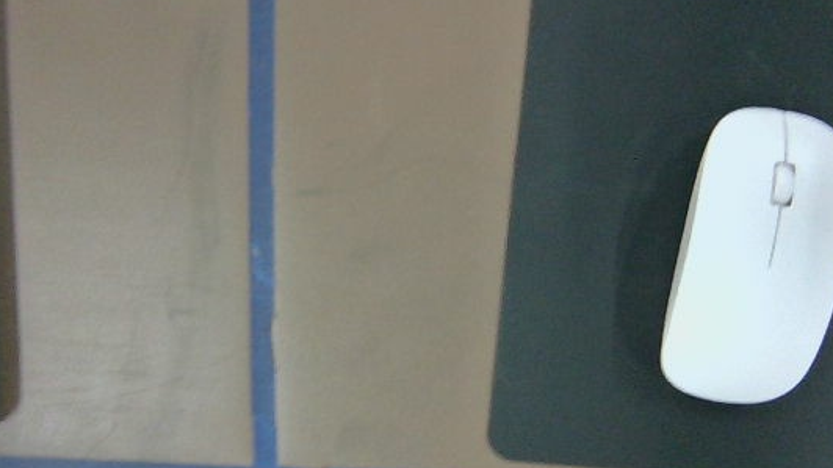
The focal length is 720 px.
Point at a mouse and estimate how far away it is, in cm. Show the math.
Location: (763, 248)
Edges: (732, 403), (792, 112)
Apparent span = √((792 − 732)² + (403 − 112)²) = 297 px
Real span ≈ 11.2 cm
Depth = focal length × real span / apparent span = 720 × 11.2 / 297 = 27.2 cm
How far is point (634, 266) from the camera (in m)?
0.286
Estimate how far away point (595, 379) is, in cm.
29.2
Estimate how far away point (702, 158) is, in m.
0.265
